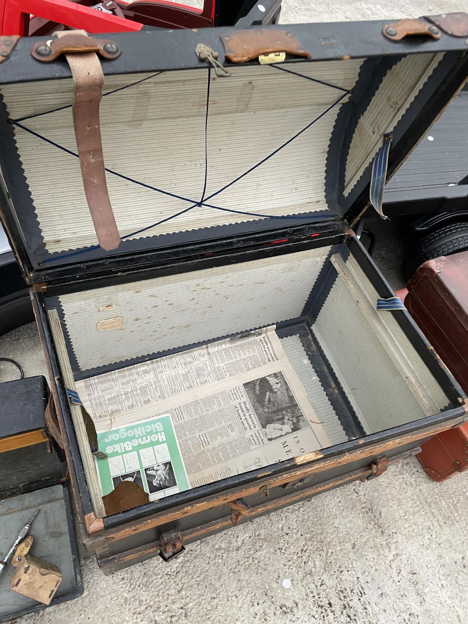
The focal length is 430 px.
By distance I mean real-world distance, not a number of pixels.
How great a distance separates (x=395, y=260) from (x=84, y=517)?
5.30 ft

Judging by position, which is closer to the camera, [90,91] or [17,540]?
[90,91]

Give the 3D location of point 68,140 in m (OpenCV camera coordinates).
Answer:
(-0.31, -0.33, 0.81)

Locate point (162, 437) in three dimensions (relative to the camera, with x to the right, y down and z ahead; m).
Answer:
(-0.20, 0.36, 1.22)

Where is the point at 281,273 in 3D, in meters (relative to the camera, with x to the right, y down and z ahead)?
(0.14, -0.12, 1.30)

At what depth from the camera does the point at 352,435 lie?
1.31 m

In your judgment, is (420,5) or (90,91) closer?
(90,91)

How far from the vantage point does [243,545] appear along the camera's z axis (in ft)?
4.09

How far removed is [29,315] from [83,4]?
1.15 m

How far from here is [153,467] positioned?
1179mm

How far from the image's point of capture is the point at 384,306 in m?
1.12

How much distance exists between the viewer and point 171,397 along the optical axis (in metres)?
1.29

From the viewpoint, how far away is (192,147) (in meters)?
0.94

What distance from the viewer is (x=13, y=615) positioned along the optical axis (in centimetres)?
104

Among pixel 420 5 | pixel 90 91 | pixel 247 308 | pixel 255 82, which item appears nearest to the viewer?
pixel 90 91

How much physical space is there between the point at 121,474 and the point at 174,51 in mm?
997

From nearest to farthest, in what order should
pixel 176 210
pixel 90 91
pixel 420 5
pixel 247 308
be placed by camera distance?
pixel 90 91 < pixel 176 210 < pixel 247 308 < pixel 420 5

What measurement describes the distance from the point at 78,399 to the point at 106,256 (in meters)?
0.33

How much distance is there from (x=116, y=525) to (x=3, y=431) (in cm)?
38

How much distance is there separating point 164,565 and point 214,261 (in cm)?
86

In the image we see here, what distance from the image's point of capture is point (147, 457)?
1188mm

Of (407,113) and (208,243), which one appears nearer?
(407,113)

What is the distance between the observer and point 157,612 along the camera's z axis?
1.13m
